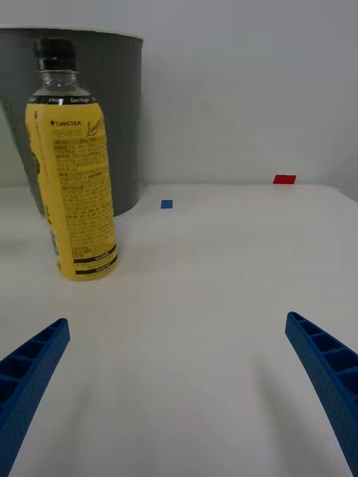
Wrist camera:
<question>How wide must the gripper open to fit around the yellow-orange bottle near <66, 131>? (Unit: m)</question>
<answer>I'd estimate 0.059 m.</answer>
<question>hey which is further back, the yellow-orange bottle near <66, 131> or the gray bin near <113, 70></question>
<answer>the gray bin</answer>
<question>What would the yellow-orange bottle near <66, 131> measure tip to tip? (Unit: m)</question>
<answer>0.203 m or so.</answer>
